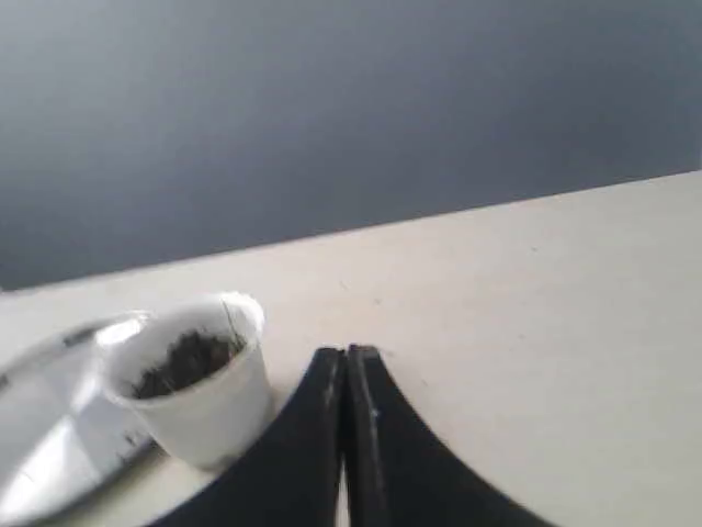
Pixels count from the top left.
Input: How big a vertical shift, in the end effector's frame, aims the gripper at the pot located at (201,390)? Use centimeters. Leave out the unit. Count up as positive.
Output: -14.2
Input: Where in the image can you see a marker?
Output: not found
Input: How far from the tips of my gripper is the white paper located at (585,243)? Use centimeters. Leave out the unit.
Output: not found
